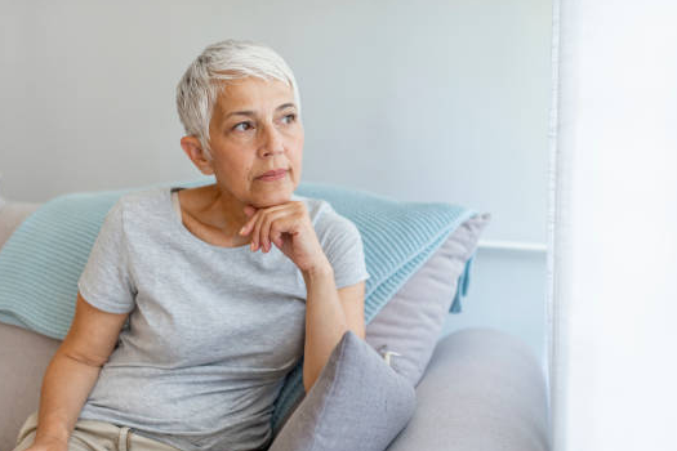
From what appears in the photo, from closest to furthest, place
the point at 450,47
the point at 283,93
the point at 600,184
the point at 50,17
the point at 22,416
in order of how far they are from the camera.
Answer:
the point at 600,184
the point at 283,93
the point at 22,416
the point at 450,47
the point at 50,17

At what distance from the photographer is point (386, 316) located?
4.53 feet

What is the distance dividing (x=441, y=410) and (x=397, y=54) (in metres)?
0.95

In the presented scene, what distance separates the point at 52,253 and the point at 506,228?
41.4 inches

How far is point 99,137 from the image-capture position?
83.4 inches

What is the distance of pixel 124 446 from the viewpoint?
1.21 metres

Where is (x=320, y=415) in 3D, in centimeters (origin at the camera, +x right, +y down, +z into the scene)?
(-2, 25, 94)

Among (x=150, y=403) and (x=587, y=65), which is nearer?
(x=587, y=65)

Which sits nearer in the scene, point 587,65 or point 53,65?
point 587,65

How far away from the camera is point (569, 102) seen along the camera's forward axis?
851 mm

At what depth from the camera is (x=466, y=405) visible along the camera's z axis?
118 cm

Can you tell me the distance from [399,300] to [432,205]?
226 millimetres

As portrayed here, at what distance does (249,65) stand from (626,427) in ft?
2.57

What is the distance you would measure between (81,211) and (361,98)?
2.42 feet

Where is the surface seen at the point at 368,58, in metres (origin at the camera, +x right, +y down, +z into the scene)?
(0.08, -0.42, 1.80)

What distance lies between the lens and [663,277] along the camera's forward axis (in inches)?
27.2

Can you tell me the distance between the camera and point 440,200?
5.88 ft

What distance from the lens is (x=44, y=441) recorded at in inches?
45.5

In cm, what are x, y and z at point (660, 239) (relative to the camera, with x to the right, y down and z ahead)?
(32, 1, 69)

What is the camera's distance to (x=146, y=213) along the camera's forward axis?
1.28 m

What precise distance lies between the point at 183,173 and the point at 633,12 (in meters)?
1.52

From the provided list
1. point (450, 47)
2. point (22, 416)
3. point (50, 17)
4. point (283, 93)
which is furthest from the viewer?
point (50, 17)

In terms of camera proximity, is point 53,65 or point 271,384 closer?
point 271,384
